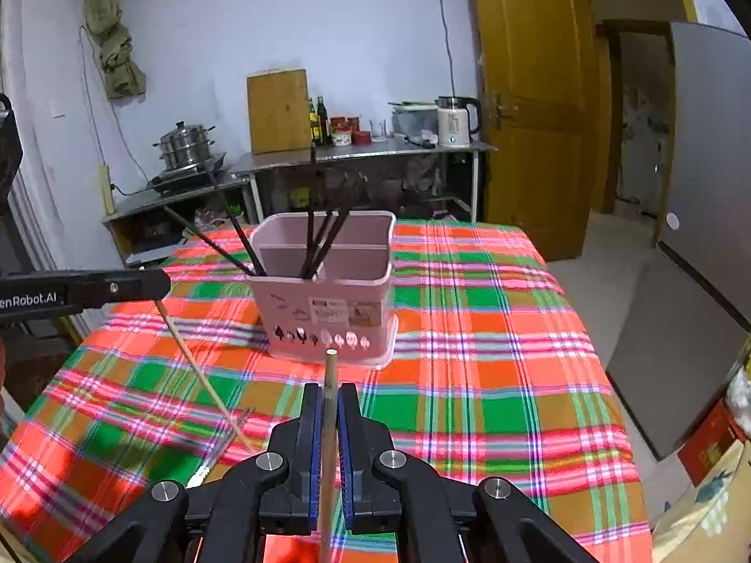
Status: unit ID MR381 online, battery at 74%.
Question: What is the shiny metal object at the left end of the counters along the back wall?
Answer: It is a metal cooking pot with a lid.

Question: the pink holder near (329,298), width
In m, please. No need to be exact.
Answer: 0.15

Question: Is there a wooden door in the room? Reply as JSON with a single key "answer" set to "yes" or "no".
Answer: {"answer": "yes"}

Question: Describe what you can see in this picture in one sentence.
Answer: A gripper holds a light-colored stick over a table with a bright plaid cloth, where a pink container holds dark sticks, with a kitchen counter and a wooden door in the background.

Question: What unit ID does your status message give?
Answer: MR381

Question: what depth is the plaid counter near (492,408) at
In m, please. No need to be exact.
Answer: 0.29

